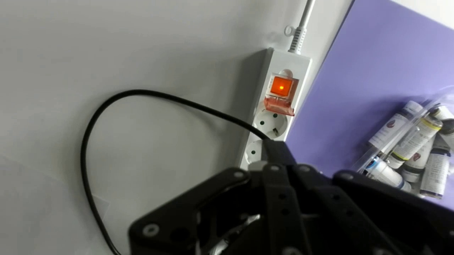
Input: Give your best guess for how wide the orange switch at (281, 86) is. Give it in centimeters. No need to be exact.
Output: 2 cm
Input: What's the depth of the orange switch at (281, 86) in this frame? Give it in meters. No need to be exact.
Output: 0.30 m
